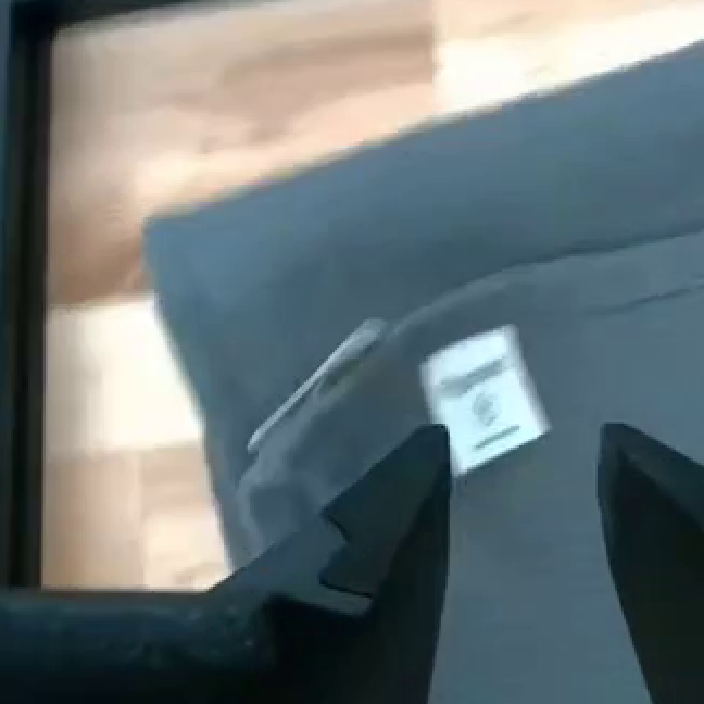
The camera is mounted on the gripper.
Seen from the camera, the small white label lies at a depth of 18.6cm.
The real width of the small white label is roughly 2.7cm.
